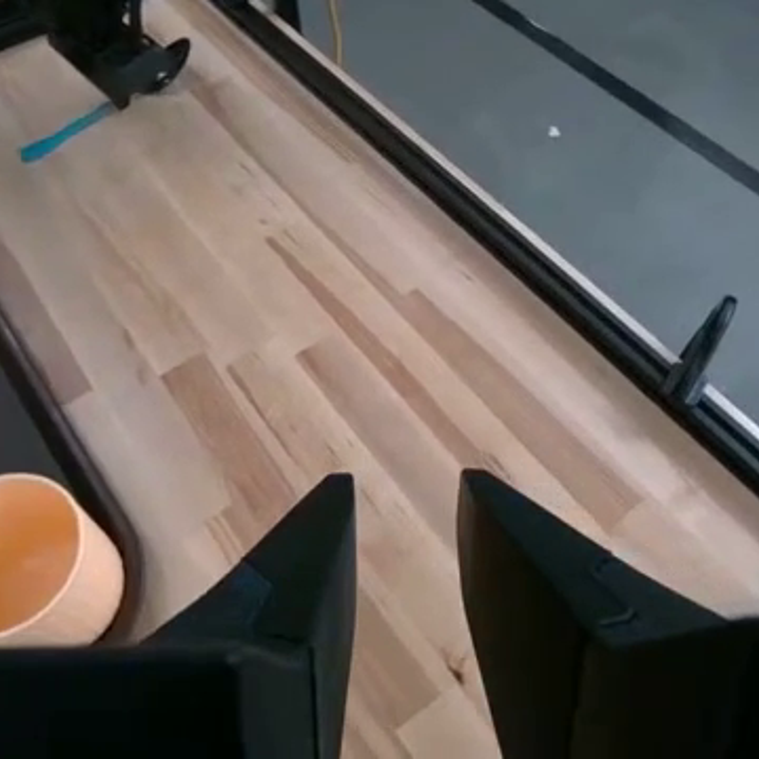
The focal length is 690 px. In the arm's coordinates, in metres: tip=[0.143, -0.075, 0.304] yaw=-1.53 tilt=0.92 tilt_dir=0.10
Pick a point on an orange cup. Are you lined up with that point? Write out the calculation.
Orange cup: at (17, 568)
Where the gripper would land if lowered straight down: (397, 718)
Gap right in the image ≈ -0.219 m
Gap up in the image ≈ 0.076 m
Image right, in the arm's axes = (cos(yaw), sin(yaw)) = (cos(-1.53), sin(-1.53)) = (0.041, -0.999)
Image up, in the arm's axes = (-sin(yaw), cos(yaw)) = (0.999, 0.041)
Move = gap right × image right + gap up × image up = -0.219 × (0.041, -0.999) + 0.076 × (0.999, 0.041) = (0.067, 0.222) m
New position = tip + move = (0.143, -0.075) + (0.067, 0.222) = (0.210, 0.147) m
Distance to move = √(0.067² + 0.222²) = 0.232 m
Lined up (within 0.02 m)? 0.232 ≥ 0.02, so no
